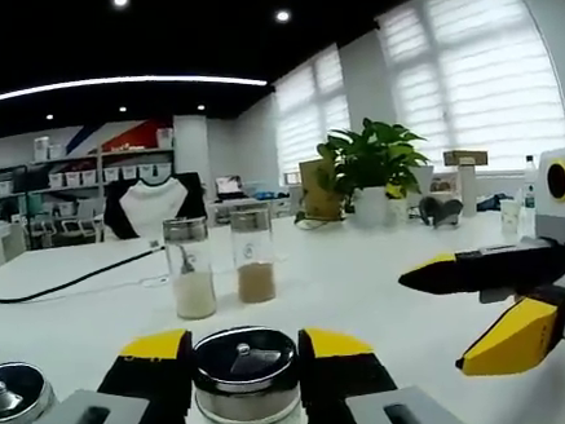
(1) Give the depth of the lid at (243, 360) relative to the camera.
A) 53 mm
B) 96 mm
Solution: B
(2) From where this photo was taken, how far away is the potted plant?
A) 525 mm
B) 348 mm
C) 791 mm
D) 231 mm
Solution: C
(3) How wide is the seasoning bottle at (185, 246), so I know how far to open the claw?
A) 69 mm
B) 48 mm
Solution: B
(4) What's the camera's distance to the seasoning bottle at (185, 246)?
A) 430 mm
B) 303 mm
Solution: B
